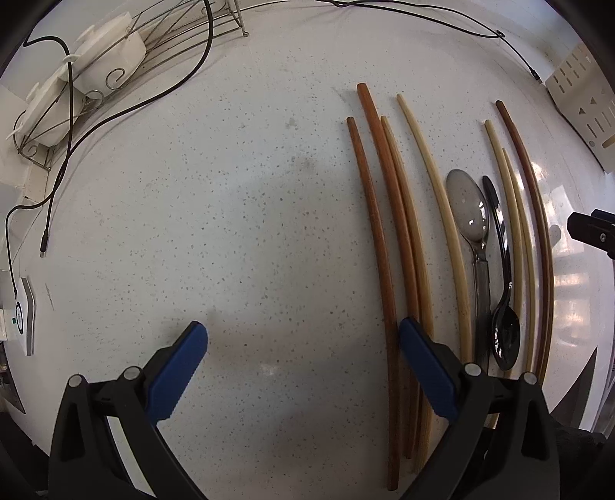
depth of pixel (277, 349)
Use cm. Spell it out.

twelve centimetres

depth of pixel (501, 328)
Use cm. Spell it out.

ten centimetres

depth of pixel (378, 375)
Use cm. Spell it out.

eleven centimetres

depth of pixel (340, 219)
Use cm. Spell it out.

twelve centimetres

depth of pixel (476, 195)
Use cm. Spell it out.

twelve centimetres

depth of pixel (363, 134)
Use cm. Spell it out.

thirteen centimetres

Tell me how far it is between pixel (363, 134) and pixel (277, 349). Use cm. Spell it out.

thirteen centimetres

